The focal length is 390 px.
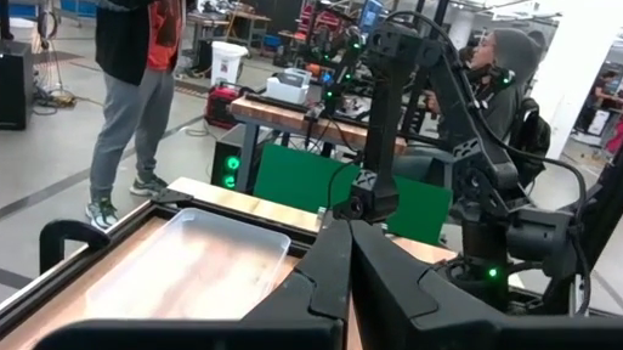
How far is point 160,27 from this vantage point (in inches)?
71.76

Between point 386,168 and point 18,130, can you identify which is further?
point 18,130

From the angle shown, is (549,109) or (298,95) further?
(549,109)

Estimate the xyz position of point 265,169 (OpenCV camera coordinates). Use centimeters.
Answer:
(-20.0, -2.4, 171.5)

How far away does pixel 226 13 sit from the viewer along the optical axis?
16.224ft

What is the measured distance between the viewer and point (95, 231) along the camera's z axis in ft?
1.918

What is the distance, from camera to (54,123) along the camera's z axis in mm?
3277

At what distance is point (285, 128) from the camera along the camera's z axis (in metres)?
1.710

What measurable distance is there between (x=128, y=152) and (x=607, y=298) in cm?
354.5

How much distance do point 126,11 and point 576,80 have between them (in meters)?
4.585

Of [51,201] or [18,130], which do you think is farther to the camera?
[18,130]

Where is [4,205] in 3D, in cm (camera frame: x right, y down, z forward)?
(-166.2, 16.8, 212.0)

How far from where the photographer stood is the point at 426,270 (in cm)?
7.5

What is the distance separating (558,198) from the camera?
354.6 cm

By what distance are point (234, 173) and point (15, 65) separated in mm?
1998

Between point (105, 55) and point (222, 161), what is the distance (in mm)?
818

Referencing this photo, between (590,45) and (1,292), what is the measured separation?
210.90 inches

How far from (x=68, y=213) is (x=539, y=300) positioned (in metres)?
2.303

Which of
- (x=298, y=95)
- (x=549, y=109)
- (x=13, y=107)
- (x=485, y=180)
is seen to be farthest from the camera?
(x=549, y=109)

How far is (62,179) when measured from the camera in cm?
249.9

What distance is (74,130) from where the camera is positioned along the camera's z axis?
323.8 cm

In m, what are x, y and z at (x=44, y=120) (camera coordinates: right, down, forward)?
(-2.244, -0.454, 3.286)

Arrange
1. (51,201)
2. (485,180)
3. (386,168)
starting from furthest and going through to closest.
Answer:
(51,201) → (386,168) → (485,180)
